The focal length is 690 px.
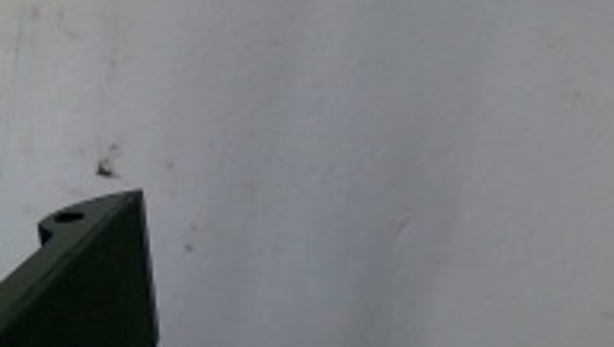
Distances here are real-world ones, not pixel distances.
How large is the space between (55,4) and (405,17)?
0.131 m

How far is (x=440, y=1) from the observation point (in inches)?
9.98

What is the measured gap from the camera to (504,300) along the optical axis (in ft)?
0.827

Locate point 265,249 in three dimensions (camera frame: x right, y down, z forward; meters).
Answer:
(-0.015, 0.029, 0.263)

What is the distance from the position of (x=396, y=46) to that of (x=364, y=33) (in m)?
0.013

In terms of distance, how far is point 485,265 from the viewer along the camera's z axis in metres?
0.253

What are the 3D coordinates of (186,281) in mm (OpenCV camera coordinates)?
(-46, 42, 267)

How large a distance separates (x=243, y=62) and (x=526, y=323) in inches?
5.68

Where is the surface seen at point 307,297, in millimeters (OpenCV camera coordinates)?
(0, 47, 262)

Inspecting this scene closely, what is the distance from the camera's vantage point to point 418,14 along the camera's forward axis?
0.255m

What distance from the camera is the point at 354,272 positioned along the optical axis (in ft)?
0.850

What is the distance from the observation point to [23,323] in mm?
70

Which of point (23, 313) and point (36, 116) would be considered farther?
point (36, 116)

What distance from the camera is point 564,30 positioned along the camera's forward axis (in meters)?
0.248

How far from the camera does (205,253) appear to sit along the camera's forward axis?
0.874 ft

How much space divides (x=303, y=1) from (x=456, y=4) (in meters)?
0.056

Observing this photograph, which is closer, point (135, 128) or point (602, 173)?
point (602, 173)

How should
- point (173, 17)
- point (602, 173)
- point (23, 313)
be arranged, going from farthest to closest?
point (173, 17)
point (602, 173)
point (23, 313)

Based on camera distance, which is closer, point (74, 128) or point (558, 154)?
point (558, 154)

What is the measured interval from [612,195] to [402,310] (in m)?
0.089

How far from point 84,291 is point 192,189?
7.27 inches

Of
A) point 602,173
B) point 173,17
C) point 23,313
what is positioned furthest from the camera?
point 173,17

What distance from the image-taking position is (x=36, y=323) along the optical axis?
0.238 feet
